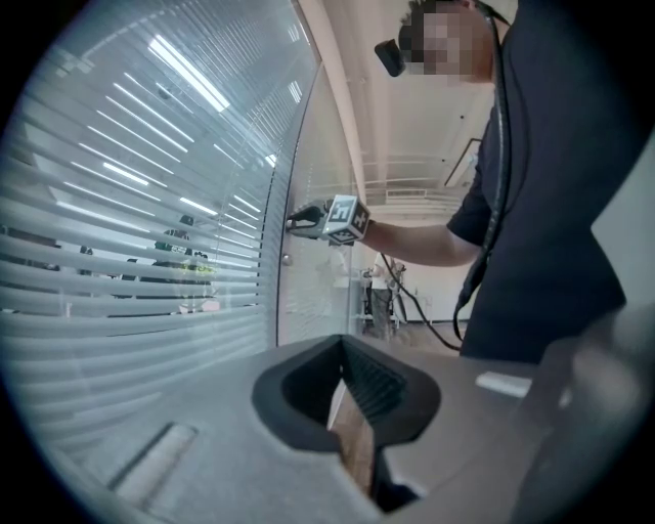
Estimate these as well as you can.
[request] The surface at <296, 160> or the surface at <241, 237>: which one is farther away from the camera?
[reply] the surface at <296, 160>
[request] For the surface at <293, 136> and the surface at <449, 178>, whose distance to the camera is larger?
[reply] the surface at <449, 178>
[request] Estimate depth: the surface at <386, 176>. Use centimeters. Round it.
[reply] approx. 310 centimeters
[request] Judging from the image, how far is the surface at <386, 176> from the surface at <262, 179> in centimeters? Round it.
[reply] approx. 351 centimeters
[request] 50 centimeters — is the surface at <262, 179> closer than that to the camera?
[reply] yes
[request] For the log: distance between the surface at <241, 237> and the surface at <293, 136> in centimeters? Round it.
[reply] approx. 39 centimeters
